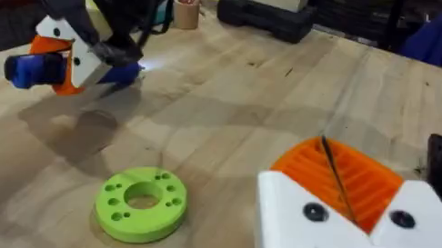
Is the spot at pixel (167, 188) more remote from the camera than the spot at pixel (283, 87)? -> No
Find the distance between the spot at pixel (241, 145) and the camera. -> Around 466 millimetres
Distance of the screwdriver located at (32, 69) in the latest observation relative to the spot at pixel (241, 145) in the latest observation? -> Around 276 millimetres
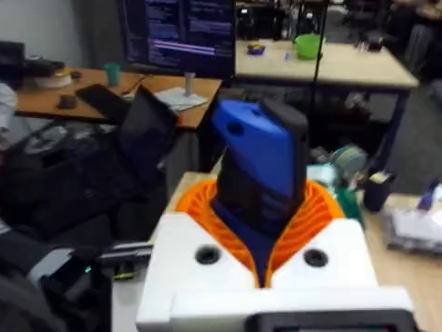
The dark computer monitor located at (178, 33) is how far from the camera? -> Around 1599 millimetres
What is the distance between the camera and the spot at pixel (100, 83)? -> Around 1922 millimetres
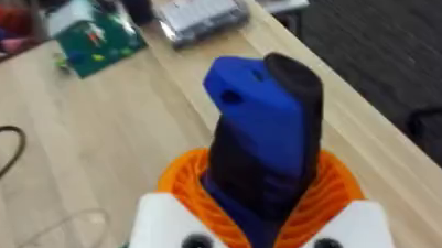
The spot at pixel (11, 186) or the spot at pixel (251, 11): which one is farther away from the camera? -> The spot at pixel (251, 11)
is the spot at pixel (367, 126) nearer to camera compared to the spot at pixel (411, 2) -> Yes
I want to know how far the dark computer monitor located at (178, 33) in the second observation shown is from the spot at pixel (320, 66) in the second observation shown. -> Around 1144 millimetres
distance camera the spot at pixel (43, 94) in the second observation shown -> Around 1851 millimetres
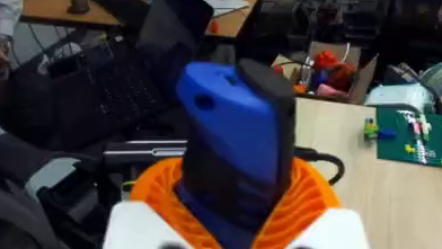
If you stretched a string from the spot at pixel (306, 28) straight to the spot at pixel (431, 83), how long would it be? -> Around 2075 millimetres
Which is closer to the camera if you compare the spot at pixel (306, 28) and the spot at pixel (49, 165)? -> The spot at pixel (49, 165)
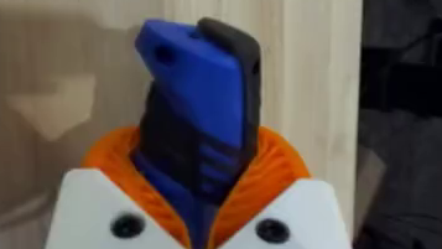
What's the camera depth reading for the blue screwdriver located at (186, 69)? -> Around 162 millimetres
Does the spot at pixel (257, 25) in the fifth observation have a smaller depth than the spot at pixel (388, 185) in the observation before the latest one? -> Yes
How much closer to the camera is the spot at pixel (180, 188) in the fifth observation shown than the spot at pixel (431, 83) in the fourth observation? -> 856 millimetres
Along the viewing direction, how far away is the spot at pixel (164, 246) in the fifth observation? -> Around 129 millimetres
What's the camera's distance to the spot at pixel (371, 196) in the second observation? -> Around 836 millimetres
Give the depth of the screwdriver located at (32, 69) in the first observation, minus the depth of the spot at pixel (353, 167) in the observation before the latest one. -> -307 millimetres
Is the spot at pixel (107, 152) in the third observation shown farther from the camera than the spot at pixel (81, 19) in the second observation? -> No
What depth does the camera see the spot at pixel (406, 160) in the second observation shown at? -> Around 2724 millimetres
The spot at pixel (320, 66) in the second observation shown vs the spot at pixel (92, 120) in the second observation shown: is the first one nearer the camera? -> No
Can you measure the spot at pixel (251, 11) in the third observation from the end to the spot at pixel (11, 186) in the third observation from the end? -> Around 611 millimetres
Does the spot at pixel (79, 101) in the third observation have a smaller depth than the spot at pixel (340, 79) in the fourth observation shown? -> Yes
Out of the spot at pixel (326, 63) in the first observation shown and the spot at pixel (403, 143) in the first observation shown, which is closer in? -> The spot at pixel (403, 143) in the first observation shown
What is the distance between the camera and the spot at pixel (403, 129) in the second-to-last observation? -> Around 794 millimetres
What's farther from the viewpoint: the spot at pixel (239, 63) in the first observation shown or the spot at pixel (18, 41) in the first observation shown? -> The spot at pixel (18, 41) in the first observation shown
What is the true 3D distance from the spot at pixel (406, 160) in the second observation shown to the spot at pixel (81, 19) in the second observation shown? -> Around 3312 millimetres
